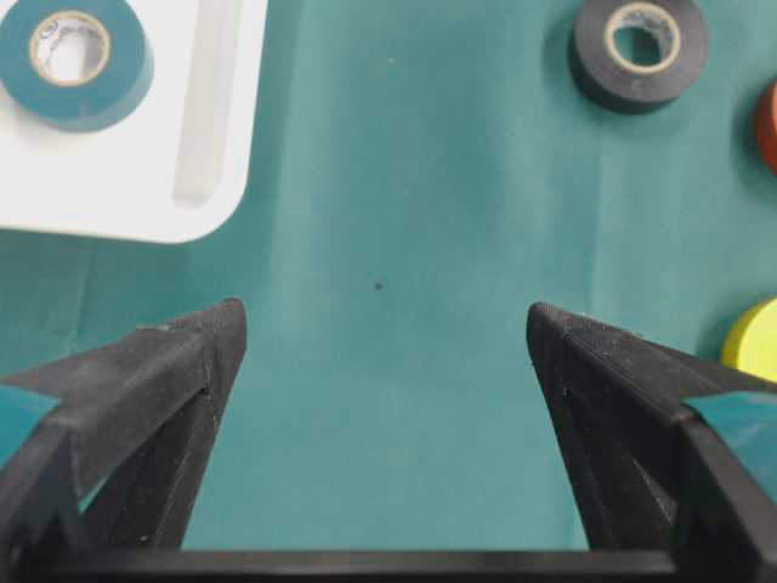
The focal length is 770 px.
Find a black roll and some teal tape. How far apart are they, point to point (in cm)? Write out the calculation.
Black roll: at (627, 88), depth ≈ 37.5 cm
Teal tape: at (90, 106), depth ≈ 36.1 cm
Difference in the image plane ≈ 25.6 cm
Depth difference = 37.5 - 36.1 = 1.4 cm
Total distance = √(difference in the image plane² + depth difference²) = √(25.6² + 1.4²) = 25.6 cm
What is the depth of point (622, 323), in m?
0.376
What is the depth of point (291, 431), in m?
0.363
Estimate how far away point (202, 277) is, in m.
0.372
